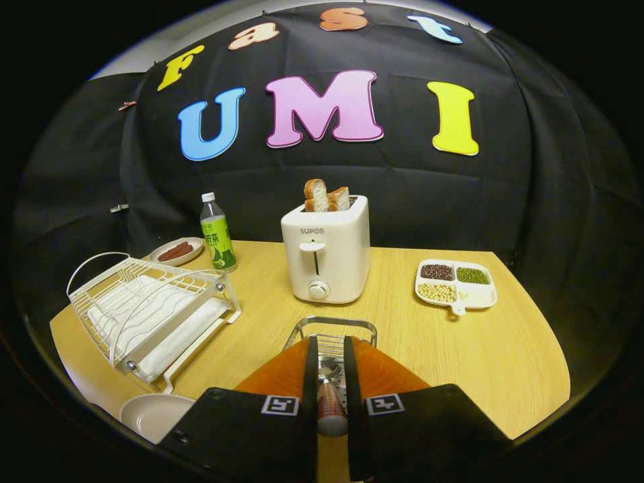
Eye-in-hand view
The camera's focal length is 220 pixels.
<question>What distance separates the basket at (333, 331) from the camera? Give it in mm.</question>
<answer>Approximately 290 mm.</answer>
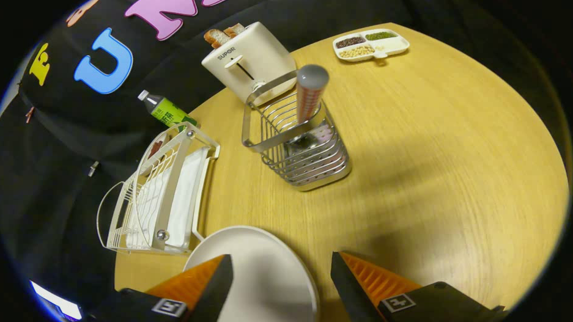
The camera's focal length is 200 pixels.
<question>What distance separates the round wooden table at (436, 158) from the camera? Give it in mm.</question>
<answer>Approximately 154 mm.</answer>
